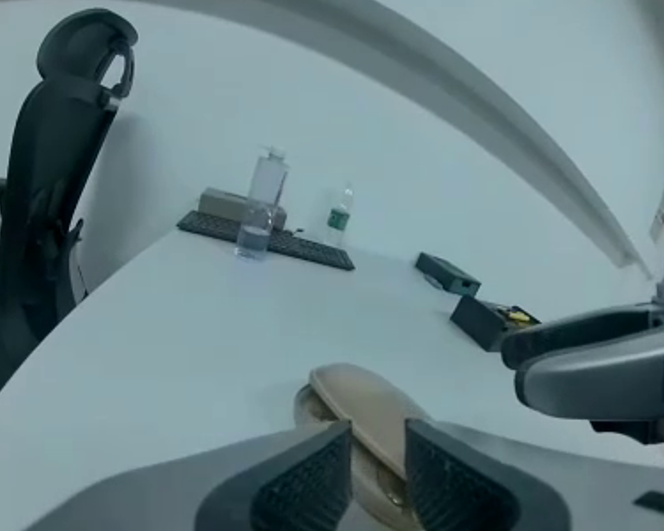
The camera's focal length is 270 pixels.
i need the depth for the case located at x=360, y=413
(Unit: mm) Answer in a sentence. -> The camera is separated from the case located at x=360, y=413 by 164mm.
Estimate the real-world distance between the spot at pixel x=565, y=441 and the case located at x=360, y=413. (Unit: mm) Answer in a sentence. -> Measured point to point, the spot at pixel x=565, y=441 and the case located at x=360, y=413 are 379mm apart.
The spot at pixel x=142, y=259 — depth (mm)? Answer in a sentence. -> From the lens, the spot at pixel x=142, y=259 is about 413mm away.
depth from camera for the spot at pixel x=146, y=390
(Unit: mm) Answer in a sentence. -> Relative to the camera, the spot at pixel x=146, y=390 sits at a depth of 204mm.
